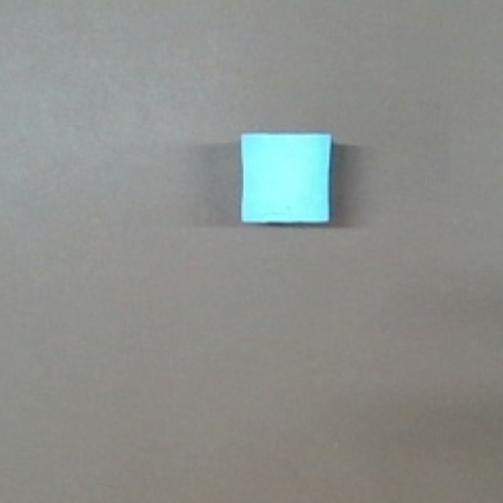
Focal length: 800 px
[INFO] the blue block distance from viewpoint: 54 cm
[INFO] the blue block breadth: 6 cm
